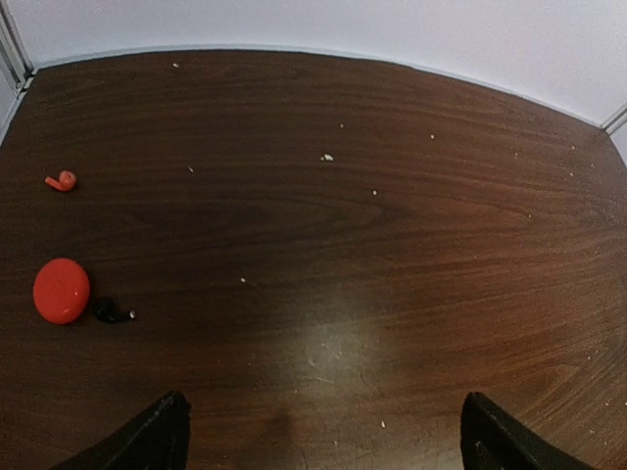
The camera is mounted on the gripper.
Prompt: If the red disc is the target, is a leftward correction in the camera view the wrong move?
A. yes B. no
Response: B

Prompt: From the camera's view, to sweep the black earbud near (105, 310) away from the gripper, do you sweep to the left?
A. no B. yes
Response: B

